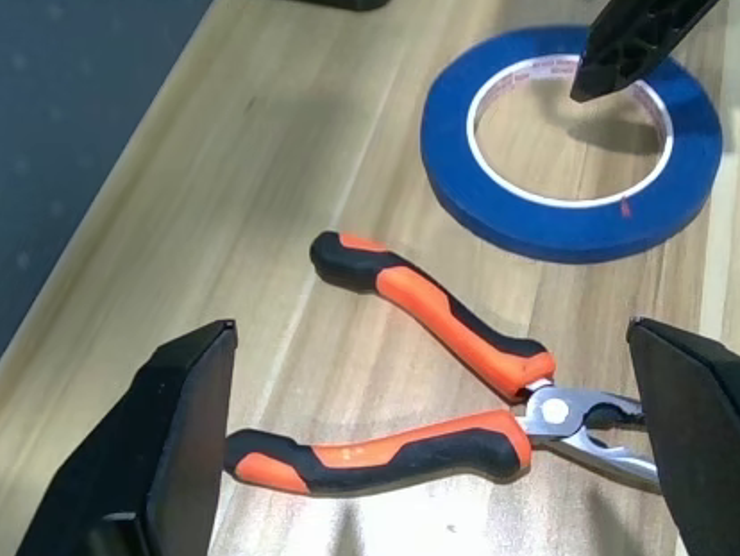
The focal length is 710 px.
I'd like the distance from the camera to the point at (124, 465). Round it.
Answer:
Approximately 0.09 metres.
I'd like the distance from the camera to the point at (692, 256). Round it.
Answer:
Approximately 0.28 metres.
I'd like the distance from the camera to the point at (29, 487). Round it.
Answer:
Approximately 0.25 metres.
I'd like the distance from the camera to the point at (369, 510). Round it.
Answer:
Approximately 0.24 metres.
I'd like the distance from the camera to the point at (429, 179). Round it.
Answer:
Approximately 0.31 metres.
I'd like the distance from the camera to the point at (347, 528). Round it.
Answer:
Approximately 0.24 metres.
